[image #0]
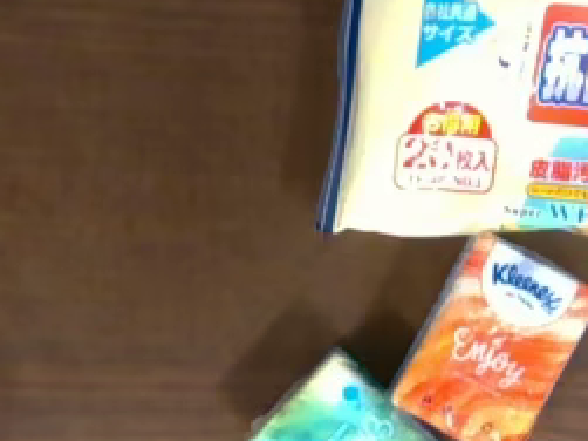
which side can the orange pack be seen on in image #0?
Right
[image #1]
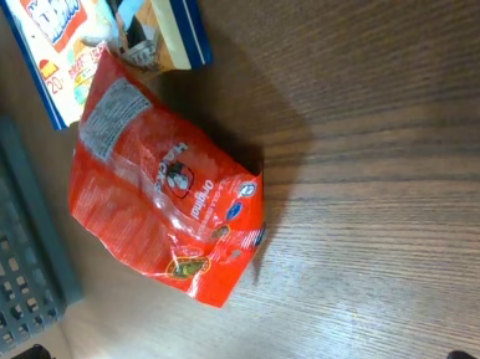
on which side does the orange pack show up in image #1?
Left
